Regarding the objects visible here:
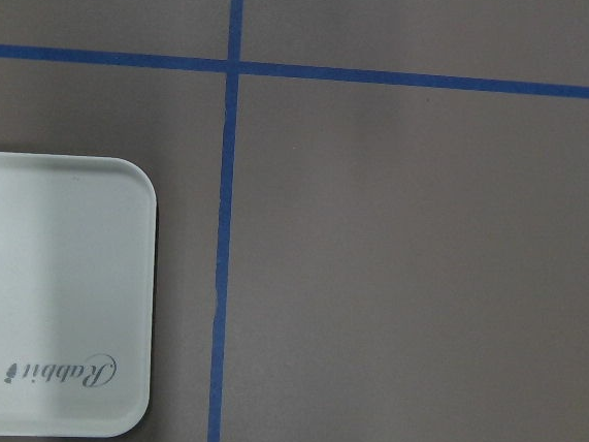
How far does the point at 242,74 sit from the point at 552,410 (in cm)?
39.7

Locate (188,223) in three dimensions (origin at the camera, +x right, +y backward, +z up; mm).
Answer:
(-87, -389, -2)

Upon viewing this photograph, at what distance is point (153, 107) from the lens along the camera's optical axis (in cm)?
38.2

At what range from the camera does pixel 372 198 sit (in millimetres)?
403

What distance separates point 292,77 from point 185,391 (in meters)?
0.28

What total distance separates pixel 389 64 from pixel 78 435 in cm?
39.8

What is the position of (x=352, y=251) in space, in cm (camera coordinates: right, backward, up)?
(4.9, -40.3, -2.6)

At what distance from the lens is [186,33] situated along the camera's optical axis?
381 millimetres

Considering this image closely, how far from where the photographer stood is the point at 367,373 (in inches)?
16.07

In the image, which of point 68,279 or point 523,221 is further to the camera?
point 523,221

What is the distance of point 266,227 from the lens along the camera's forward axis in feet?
1.30

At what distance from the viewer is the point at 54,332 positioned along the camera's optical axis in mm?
382

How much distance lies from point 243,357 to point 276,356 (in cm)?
2.8

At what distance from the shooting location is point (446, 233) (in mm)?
410

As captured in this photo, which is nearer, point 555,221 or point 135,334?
point 135,334

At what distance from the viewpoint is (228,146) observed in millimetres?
389

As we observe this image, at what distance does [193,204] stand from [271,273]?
86 mm

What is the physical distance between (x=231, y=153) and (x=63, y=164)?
0.13 meters

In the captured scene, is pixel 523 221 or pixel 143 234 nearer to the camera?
pixel 143 234

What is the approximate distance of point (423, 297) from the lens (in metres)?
0.41

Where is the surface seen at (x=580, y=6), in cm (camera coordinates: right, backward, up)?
(24.4, -40.9, 18.3)
